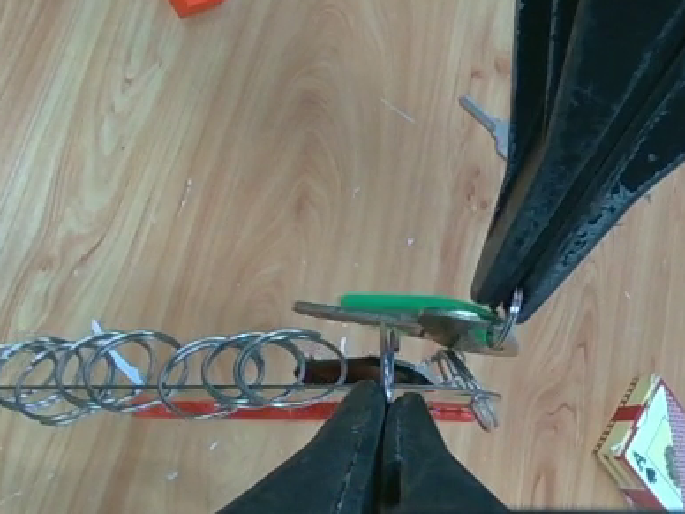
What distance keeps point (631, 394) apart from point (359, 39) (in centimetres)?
27.1

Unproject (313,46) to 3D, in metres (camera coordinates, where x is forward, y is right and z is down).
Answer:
(0.394, -0.013, -0.105)

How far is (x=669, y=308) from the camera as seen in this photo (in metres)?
0.505

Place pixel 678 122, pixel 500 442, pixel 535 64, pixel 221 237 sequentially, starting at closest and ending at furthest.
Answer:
pixel 678 122 → pixel 535 64 → pixel 221 237 → pixel 500 442

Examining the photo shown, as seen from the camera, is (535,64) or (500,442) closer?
(535,64)

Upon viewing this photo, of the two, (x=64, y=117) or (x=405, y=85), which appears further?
(x=405, y=85)

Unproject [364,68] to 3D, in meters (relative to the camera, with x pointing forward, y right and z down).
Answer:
(0.408, 0.013, -0.099)

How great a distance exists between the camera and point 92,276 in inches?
12.57

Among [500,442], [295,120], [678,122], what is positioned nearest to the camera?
[678,122]

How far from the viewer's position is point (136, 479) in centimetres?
31.2

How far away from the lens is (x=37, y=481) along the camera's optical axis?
11.58 inches

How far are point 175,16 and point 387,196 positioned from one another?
0.131 metres

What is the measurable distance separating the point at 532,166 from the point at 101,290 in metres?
0.228

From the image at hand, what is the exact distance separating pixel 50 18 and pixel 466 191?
223 millimetres

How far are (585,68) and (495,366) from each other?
0.320 meters

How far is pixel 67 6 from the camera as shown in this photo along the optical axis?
1.100ft

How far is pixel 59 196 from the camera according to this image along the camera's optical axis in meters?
0.319

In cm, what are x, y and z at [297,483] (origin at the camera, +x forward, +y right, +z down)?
(9.7, -0.6, 2.9)

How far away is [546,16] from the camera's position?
0.508ft

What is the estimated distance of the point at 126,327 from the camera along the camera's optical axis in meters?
0.322

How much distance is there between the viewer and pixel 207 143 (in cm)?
35.5

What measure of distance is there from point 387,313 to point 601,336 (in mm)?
337

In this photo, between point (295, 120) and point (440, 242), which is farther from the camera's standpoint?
point (440, 242)
